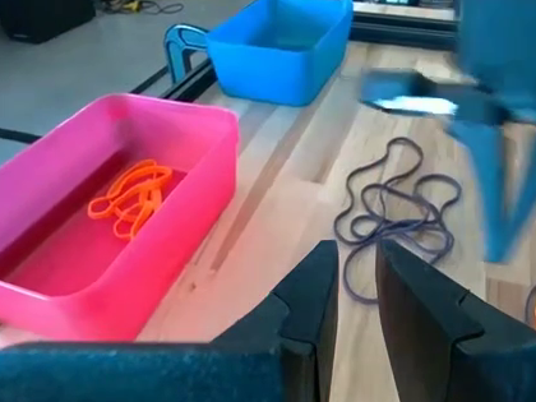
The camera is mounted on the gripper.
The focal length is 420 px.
What direction, left or right, puts the gripper in line with the pink basket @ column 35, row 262?
=> Left
In the tool frame, what's the up-or-down component of the offset to the pink basket from the tool axis? A rough figure will do.
=> 4 inches down
how far do the fingers have to go forward to get to the pink basket
A rough figure will do.
=> 6 inches
